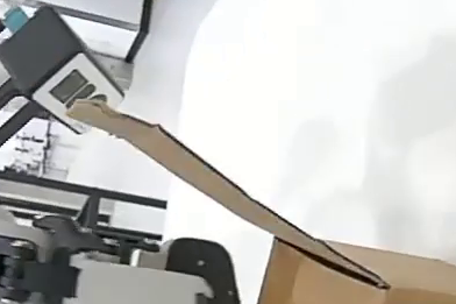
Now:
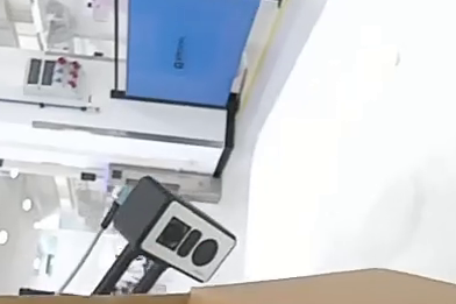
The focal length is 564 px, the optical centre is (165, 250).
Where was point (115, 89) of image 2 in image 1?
out of view
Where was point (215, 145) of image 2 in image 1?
[130, 27]
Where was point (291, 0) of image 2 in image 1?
out of view
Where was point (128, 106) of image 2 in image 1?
out of view
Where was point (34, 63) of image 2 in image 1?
out of view
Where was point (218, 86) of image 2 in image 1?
out of view
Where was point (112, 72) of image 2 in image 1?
out of view
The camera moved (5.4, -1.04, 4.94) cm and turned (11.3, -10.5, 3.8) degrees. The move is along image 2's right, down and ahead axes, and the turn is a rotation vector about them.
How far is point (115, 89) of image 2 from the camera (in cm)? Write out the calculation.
In image 1: out of view, so can't triangulate
Depth ≈ 434.3 cm
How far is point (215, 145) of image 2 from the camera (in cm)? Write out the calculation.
In image 1: (130, 27)
Lens distortion: small
Corrected for the turn = (130, 27) rotated by (-11.3, 10.5, -3.8) degrees = (223, 147)
Parallax in x = 223 - 215 = 8 px, too small to triangulate
Depth ≈ 443.4 cm
